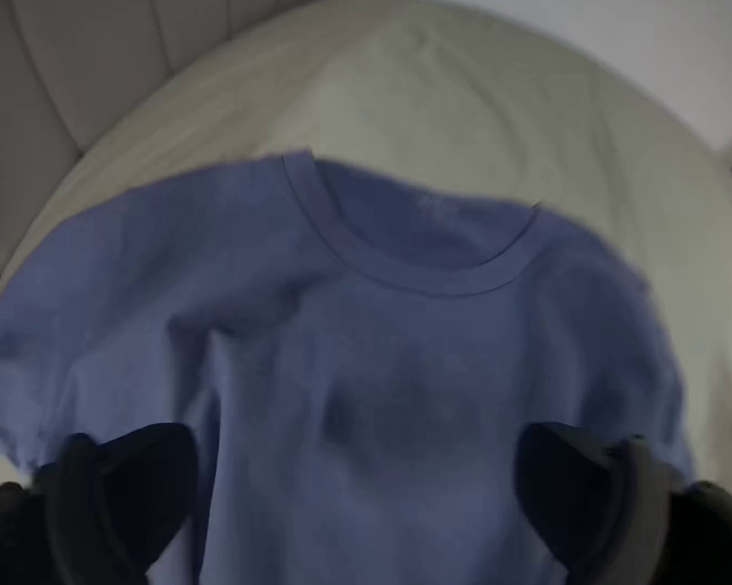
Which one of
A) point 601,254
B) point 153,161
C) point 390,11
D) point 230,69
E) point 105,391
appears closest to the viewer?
point 105,391

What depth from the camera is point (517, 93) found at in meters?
0.280

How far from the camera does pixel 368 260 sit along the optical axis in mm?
168

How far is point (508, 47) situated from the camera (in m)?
0.359

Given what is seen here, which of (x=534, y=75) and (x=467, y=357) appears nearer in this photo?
(x=467, y=357)

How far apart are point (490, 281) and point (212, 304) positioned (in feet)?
0.515

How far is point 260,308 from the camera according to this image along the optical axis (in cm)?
15.3

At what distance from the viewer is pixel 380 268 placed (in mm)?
168

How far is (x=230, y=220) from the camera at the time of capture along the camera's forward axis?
6.64 inches

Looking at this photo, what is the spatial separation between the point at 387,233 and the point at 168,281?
128 millimetres

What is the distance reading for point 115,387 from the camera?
0.130 meters

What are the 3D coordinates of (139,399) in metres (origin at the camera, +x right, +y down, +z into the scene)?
(-0.117, 0.056, 0.128)

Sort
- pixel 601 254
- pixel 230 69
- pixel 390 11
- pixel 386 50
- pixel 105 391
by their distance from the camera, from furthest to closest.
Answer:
pixel 390 11 → pixel 386 50 → pixel 230 69 → pixel 601 254 → pixel 105 391

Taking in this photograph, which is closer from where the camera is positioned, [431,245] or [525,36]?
[431,245]

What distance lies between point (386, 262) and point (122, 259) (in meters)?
0.160

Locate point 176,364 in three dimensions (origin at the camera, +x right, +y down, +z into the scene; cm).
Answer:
(-9.4, 3.6, 13.4)

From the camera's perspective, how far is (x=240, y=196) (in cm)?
17.7

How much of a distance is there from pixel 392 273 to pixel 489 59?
1.213ft

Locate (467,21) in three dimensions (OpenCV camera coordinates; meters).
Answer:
(0.191, -0.492, 0.404)

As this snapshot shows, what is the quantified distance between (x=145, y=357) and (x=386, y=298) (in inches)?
5.26

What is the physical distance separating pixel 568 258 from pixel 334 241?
153mm

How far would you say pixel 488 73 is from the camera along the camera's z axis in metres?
0.295

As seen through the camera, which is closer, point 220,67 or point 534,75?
point 220,67
